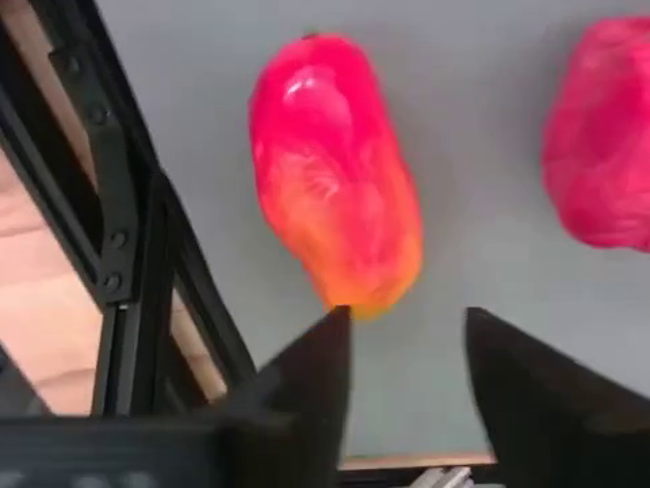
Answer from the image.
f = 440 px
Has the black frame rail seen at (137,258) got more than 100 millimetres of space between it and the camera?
yes
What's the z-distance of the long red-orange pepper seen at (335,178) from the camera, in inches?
Roughly 5.7 inches from the viewpoint.
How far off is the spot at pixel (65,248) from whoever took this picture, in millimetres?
The depth is 241 millimetres.
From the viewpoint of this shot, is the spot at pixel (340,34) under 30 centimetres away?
yes
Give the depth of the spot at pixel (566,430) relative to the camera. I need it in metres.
Around 0.058 metres.
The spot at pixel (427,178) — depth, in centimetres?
That's 19.1 centimetres.
